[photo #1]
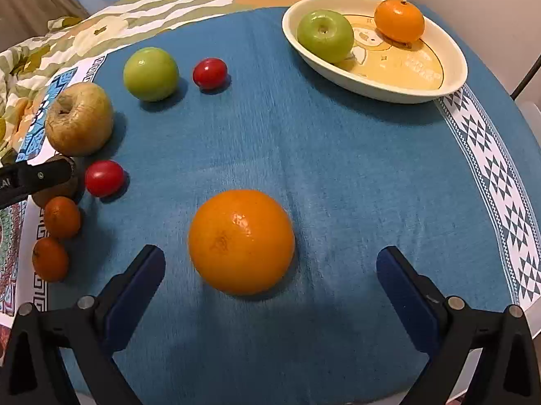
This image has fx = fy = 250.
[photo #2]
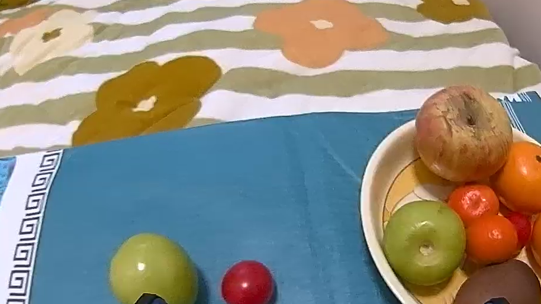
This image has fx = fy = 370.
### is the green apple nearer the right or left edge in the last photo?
Right

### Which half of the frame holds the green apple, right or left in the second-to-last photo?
Left

